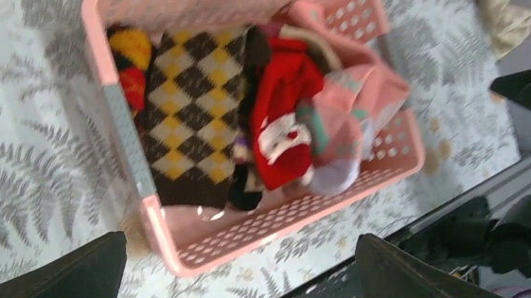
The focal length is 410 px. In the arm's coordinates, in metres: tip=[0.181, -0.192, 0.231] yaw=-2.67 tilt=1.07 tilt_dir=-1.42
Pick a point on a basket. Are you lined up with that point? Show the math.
Basket: at (170, 2)
Spot straight below the gripper: (111, 234)
Gap right in the image: about 0.023 m
Gap up in the image: about 0.182 m
Image right, in the arm's axes = (cos(yaw), sin(yaw)) = (cos(-2.67), sin(-2.67)) = (-0.891, -0.454)
Image up, in the arm's axes = (-sin(yaw), cos(yaw)) = (0.454, -0.891)
Move = gap right * image right + gap up * image up = 0.023 * (-0.891, -0.454) + 0.182 * (0.454, -0.891) = (0.062, -0.173) m
Goal = tip + move = (0.181, -0.192) + (0.062, -0.173) = (0.243, -0.365) m
Distance to move = sqrt(0.062^2 + (-0.173)^2) = 0.184 m
Lined up (within 0.02 m)? 0.184 >= 0.02, so no
